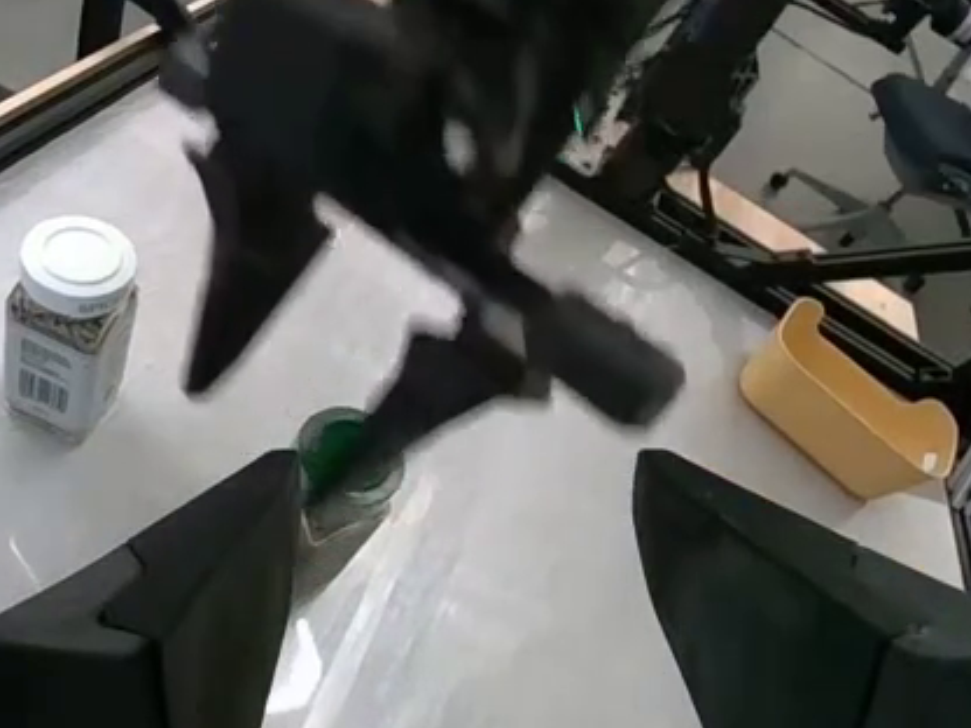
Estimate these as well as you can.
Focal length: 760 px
Direction to move the gripper sideways, toward the white-lidded jar: left.
Sideways direction for the lid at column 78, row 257 to reach alignment with the gripper, in image terms: right.
